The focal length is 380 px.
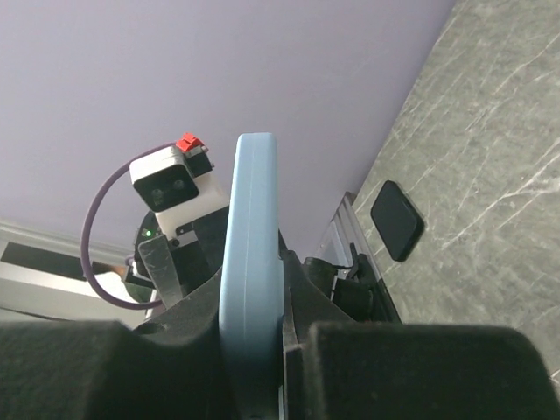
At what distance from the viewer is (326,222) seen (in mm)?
874

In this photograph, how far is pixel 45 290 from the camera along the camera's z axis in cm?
312.8

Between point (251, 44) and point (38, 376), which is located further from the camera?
point (251, 44)

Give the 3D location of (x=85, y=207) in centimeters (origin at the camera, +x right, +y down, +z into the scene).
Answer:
(-42.2, -0.5, 82.0)

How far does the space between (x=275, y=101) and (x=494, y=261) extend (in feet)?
1.588

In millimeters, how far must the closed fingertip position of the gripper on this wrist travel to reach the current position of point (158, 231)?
226

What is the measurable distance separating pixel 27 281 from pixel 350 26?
3.399 metres

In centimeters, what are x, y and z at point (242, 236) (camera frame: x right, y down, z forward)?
(-0.9, 0.7, 9.7)

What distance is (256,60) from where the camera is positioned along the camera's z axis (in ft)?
2.261

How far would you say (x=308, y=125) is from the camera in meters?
0.755

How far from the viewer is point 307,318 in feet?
0.263

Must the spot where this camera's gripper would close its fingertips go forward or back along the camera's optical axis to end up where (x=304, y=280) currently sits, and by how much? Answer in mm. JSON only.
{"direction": "back", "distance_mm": 43}

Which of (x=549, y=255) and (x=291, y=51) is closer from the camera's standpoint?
(x=549, y=255)

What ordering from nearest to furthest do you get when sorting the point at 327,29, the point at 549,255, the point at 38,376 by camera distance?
the point at 38,376 < the point at 549,255 < the point at 327,29

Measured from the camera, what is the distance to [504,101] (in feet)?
1.466

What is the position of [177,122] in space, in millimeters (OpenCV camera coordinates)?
(-201, -170, 739)

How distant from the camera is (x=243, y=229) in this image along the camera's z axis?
0.322ft

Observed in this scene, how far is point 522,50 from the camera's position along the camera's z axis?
17.36 inches

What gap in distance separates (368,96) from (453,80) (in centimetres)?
19.0

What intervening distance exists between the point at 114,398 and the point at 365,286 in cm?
59.0

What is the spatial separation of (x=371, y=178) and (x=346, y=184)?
8.7 cm

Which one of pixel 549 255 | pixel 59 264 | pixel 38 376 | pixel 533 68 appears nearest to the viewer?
pixel 38 376

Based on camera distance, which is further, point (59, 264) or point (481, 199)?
point (59, 264)

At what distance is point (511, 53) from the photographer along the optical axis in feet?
1.498

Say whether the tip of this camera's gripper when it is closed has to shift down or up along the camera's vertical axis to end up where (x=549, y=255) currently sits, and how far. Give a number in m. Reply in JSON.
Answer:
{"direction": "down", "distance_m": 0.023}

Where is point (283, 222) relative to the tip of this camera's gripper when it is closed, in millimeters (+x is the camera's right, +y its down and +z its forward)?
(12, 11, 720)

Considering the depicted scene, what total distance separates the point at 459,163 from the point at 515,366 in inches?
20.34
